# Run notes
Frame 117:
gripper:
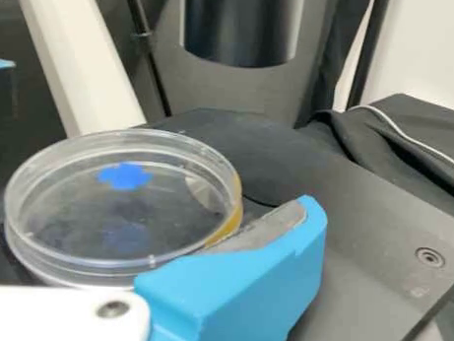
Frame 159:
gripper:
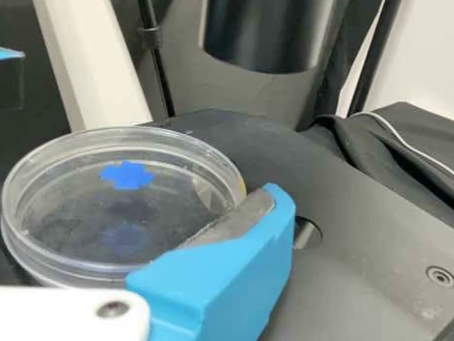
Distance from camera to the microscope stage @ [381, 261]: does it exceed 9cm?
yes

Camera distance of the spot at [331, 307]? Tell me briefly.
Maybe 17cm.

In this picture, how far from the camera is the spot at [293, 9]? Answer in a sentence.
The camera is 14cm from the spot at [293, 9].

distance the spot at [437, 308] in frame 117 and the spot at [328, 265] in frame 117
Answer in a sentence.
That's roughly 5cm.

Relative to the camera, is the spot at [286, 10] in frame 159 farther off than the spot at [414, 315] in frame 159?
no

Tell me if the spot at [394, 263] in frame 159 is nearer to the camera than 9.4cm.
no

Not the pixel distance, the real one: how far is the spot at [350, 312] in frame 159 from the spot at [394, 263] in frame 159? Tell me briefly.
Roughly 4cm in a straight line.

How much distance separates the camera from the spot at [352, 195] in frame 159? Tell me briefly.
Looks like 23cm.

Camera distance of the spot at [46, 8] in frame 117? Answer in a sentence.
The camera is 29cm from the spot at [46, 8] in frame 117.

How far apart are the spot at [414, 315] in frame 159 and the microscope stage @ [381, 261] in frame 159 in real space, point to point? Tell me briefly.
Best guess: 3cm.

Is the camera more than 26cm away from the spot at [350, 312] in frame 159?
no

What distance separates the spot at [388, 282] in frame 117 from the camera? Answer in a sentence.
The depth is 17cm.

